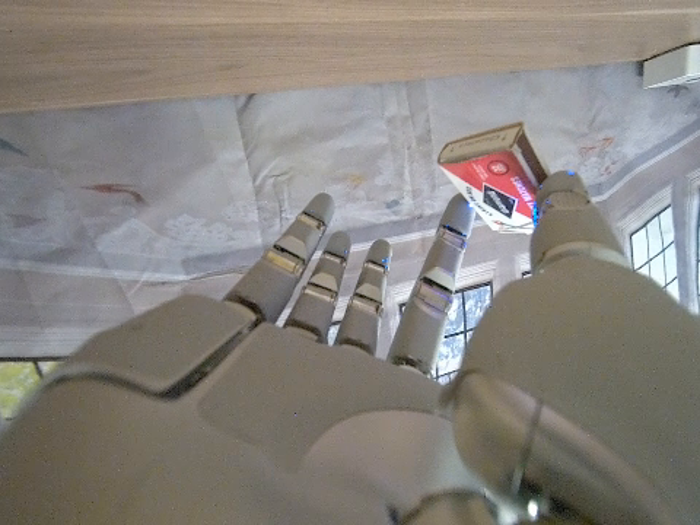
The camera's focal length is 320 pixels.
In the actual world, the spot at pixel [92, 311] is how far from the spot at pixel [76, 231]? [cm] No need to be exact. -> 9 centimetres
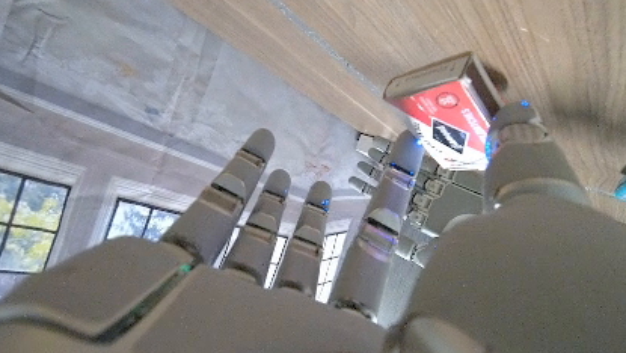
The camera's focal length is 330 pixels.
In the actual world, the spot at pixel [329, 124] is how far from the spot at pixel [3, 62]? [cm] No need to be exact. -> 61 centimetres
